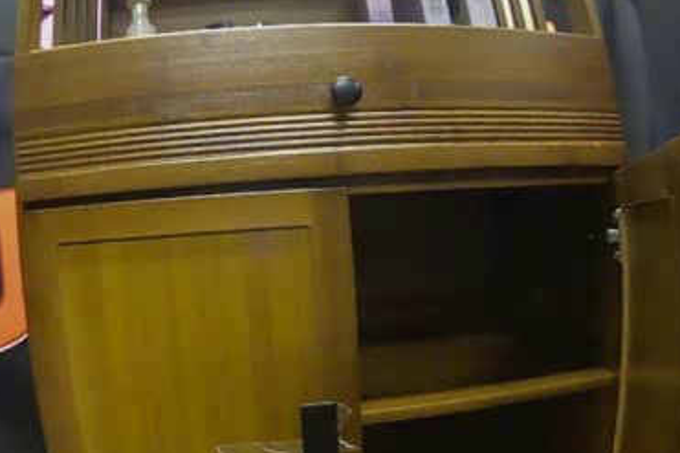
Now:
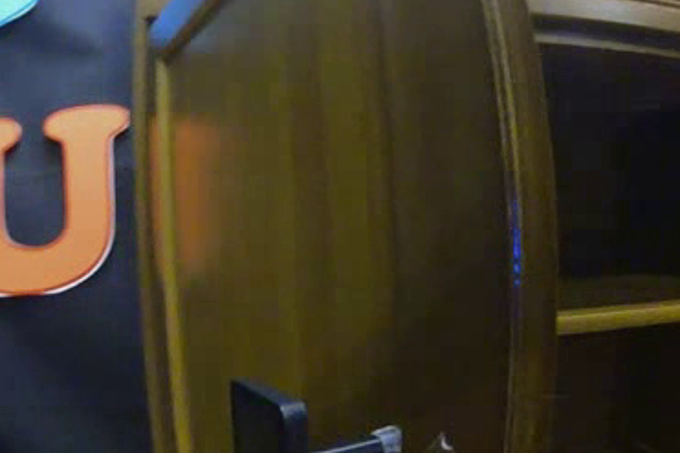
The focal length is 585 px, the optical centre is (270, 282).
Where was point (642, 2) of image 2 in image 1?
[442, 142]
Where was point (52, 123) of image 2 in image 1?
out of view
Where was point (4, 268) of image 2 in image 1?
out of view
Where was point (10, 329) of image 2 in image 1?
out of view
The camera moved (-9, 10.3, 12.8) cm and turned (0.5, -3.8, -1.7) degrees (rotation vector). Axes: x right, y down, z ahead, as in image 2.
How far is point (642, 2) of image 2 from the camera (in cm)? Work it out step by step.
Same point in image 1: (442, 142)
Lens distortion: too large to triangulate
Estimated depth ≈ 30.6 cm
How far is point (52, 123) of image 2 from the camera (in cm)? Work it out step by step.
Same point in image 1: out of view, so can't triangulate
Estimated depth ≈ 75.2 cm
